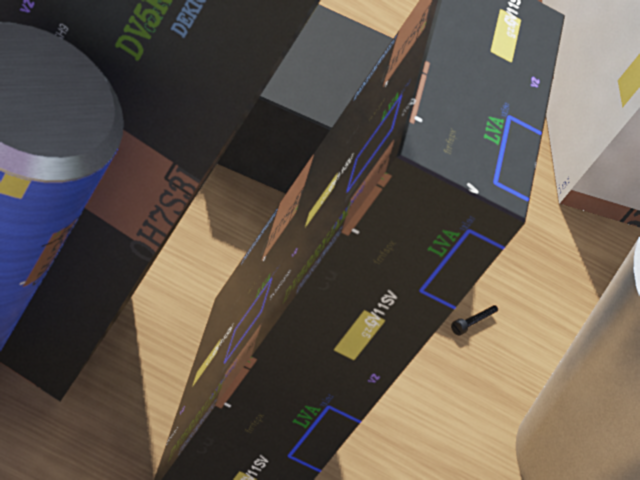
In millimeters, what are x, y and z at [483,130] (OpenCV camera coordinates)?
(43, -29, 552)

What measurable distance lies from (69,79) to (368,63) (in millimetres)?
230

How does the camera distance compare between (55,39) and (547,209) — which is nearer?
(55,39)

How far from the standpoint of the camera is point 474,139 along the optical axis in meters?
0.55

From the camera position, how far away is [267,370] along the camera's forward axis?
0.59 meters

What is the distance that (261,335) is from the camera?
0.59 m

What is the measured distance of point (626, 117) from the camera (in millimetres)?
787

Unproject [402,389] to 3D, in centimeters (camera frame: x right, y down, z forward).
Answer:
(2.8, 5.1, 72.3)

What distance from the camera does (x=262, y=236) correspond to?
67.5 cm

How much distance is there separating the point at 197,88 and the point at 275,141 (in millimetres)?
180

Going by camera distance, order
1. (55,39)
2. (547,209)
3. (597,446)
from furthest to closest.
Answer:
(547,209)
(597,446)
(55,39)

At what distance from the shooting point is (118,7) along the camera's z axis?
0.55 meters

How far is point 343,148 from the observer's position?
0.61 meters

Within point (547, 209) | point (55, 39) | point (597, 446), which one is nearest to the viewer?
point (55, 39)

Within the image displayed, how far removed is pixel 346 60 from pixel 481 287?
97 millimetres

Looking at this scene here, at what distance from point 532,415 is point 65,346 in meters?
0.17

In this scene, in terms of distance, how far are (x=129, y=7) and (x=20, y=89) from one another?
0.121ft

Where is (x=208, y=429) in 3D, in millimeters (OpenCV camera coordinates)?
(-33, 56, 618)

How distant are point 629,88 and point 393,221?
0.881ft

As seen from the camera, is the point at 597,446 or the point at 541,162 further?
the point at 541,162

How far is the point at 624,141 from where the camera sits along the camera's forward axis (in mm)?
794

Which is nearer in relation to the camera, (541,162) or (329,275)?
(329,275)

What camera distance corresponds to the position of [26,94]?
0.54 metres
